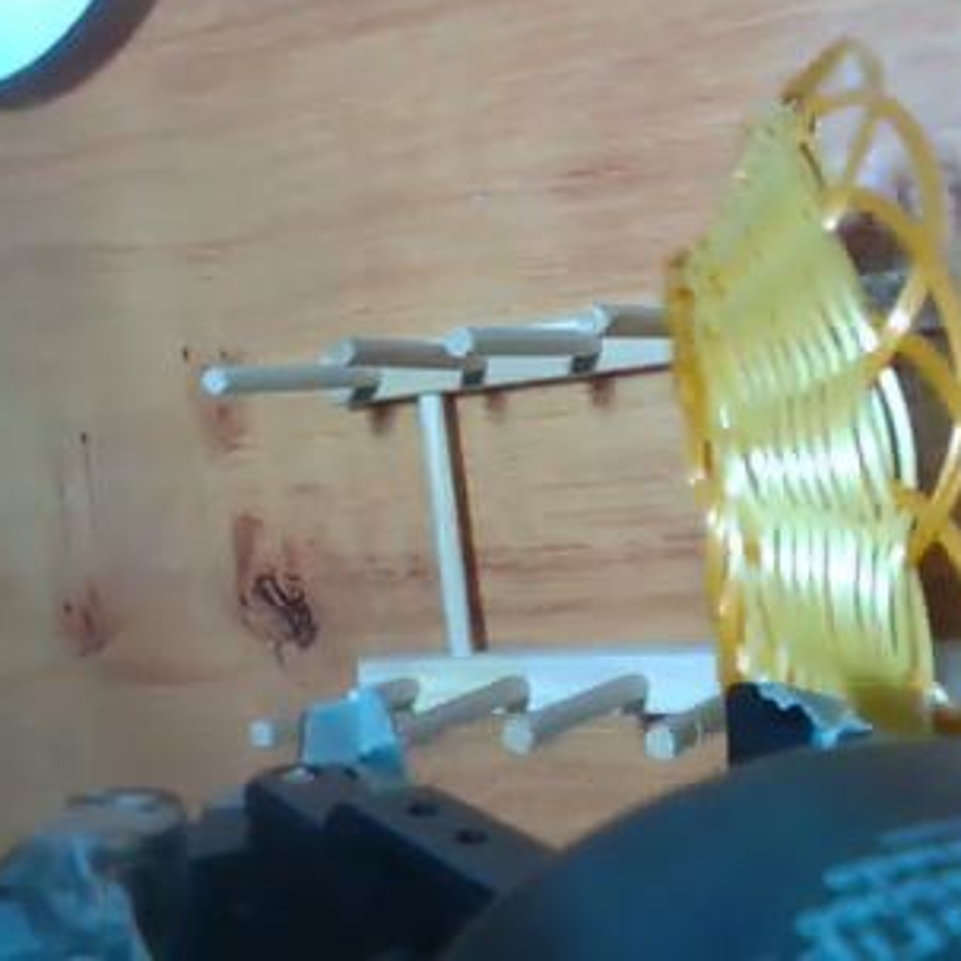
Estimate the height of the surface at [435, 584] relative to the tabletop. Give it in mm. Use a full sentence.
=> Relative to the tabletop, the height of the surface at [435, 584] is 0 millimeters.
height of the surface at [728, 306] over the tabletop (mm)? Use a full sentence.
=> Relative to the tabletop, the height of the surface at [728, 306] is 176 millimeters.
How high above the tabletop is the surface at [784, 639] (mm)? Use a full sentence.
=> The surface at [784, 639] is 189 millimeters above the tabletop.
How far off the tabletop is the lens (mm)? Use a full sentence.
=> The lens's height over the tabletop is 465 millimeters.
